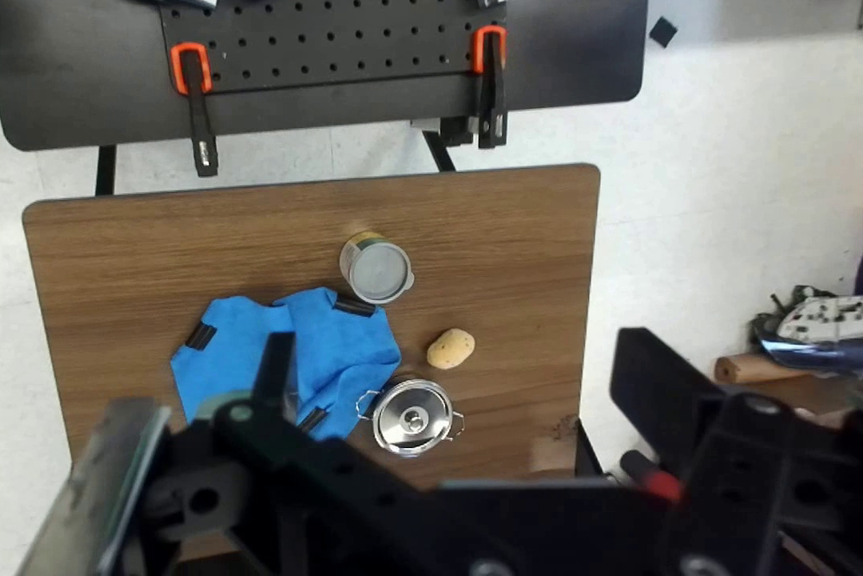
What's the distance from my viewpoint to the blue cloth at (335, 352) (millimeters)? about 699 millimeters
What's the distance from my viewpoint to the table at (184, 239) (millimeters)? about 626 millimeters
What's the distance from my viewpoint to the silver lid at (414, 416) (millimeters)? about 717 millimeters
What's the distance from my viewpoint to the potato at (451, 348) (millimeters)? about 715 millimeters
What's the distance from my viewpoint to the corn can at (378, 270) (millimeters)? about 628 millimeters
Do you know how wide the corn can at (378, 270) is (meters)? about 0.069 meters
